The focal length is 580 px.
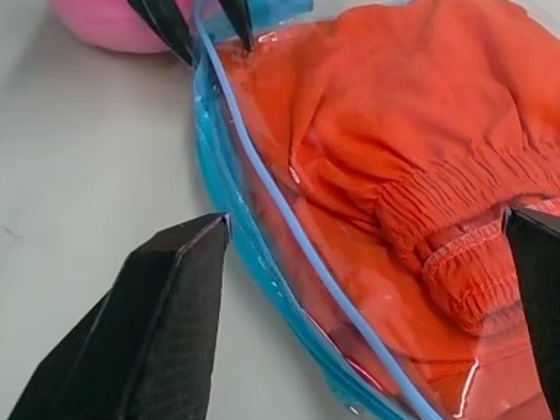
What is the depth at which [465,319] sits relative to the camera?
18.2 cm

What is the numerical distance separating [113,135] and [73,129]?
0.020 m

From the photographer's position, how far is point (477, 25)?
0.895 ft

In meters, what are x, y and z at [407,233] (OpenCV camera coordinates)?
(0.045, 0.008, 0.202)

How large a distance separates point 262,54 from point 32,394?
0.220 metres

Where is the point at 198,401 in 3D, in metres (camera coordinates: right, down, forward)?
(-0.011, 0.027, 0.083)

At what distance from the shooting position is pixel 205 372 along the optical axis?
8.8 cm

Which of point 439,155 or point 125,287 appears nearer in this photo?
point 125,287

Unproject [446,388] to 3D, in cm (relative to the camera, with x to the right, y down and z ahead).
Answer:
(5.1, 5.5, 17.6)

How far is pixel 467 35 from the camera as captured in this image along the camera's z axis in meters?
0.269

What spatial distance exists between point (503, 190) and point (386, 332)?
0.074 meters

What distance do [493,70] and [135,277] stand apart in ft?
0.732

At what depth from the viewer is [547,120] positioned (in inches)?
9.25

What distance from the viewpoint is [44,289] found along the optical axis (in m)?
0.227

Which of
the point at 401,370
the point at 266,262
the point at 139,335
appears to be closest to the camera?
the point at 139,335

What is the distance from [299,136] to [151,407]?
0.174 metres

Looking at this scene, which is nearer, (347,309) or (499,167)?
(347,309)

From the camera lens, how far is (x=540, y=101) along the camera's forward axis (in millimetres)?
240

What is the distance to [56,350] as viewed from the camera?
6.9 centimetres

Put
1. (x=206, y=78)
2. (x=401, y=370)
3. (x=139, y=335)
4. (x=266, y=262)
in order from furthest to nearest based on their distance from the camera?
(x=206, y=78), (x=266, y=262), (x=401, y=370), (x=139, y=335)

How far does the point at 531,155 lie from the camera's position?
22.3cm

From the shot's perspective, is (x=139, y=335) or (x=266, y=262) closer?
(x=139, y=335)

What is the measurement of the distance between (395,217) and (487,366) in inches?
2.35
